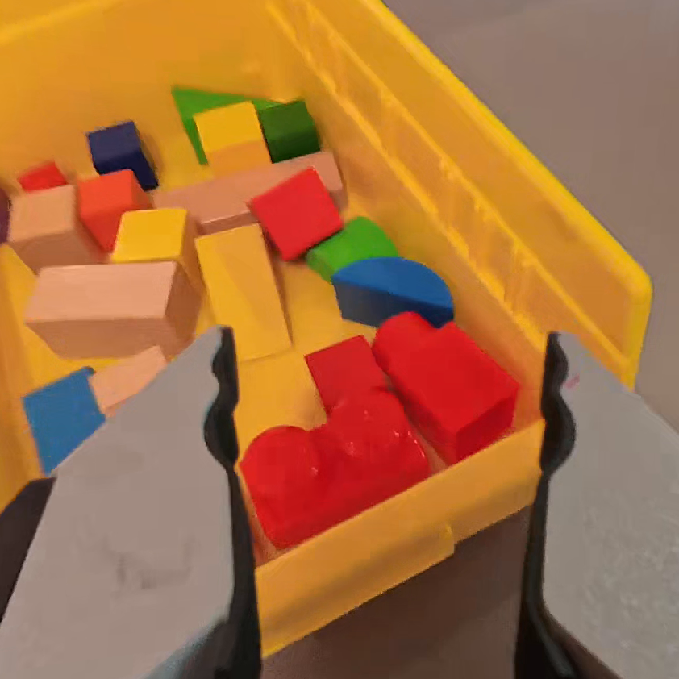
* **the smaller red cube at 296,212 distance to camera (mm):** 292
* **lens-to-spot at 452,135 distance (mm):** 224
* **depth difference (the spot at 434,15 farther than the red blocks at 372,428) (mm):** 204
